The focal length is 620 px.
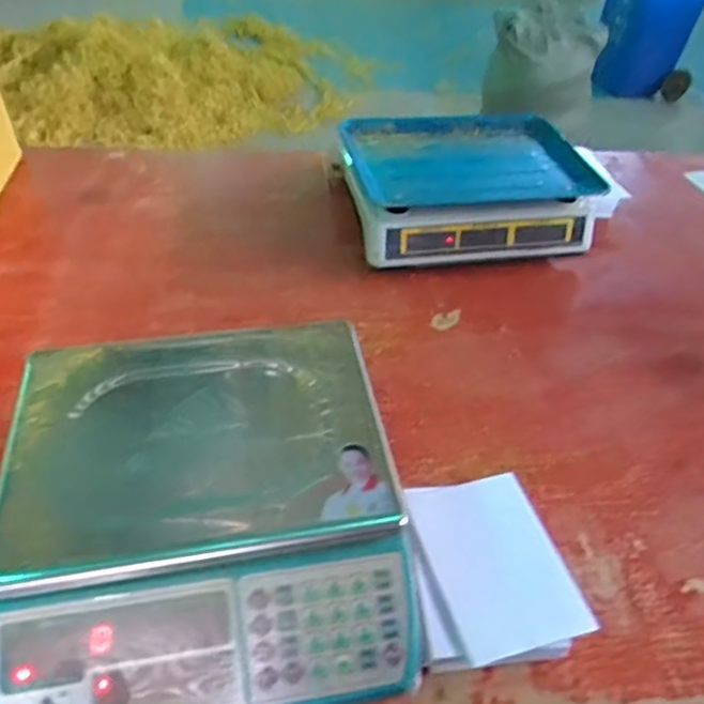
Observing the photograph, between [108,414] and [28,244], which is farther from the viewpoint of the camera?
[28,244]

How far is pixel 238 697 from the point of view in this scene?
16.79 inches

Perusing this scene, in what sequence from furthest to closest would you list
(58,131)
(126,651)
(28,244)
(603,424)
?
(58,131)
(28,244)
(603,424)
(126,651)

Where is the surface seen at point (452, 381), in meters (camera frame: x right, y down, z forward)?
(0.112, 0.033, 0.697)

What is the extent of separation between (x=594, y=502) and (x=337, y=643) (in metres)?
0.301

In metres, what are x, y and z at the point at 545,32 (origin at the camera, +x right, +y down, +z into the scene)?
(0.665, -1.100, 2.142)

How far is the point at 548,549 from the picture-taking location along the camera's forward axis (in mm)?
543

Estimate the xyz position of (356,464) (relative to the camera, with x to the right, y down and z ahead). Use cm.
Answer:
(0.4, 8.9, 49.1)

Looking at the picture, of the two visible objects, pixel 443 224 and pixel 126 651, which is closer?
pixel 126 651

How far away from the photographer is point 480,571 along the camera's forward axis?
515mm

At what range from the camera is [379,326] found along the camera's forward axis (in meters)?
0.750

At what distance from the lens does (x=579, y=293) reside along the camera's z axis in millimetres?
859

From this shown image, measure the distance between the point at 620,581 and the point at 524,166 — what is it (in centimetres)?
55.3

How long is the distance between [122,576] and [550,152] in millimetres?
745

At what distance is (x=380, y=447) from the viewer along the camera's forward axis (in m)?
0.502

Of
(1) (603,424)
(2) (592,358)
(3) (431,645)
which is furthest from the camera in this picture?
(2) (592,358)

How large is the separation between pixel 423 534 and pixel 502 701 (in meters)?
0.134

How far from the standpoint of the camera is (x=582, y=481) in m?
0.621

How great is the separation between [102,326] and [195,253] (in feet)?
0.547

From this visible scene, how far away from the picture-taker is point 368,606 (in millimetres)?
452

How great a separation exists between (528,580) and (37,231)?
759 millimetres

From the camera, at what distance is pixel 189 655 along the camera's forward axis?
1.411 ft
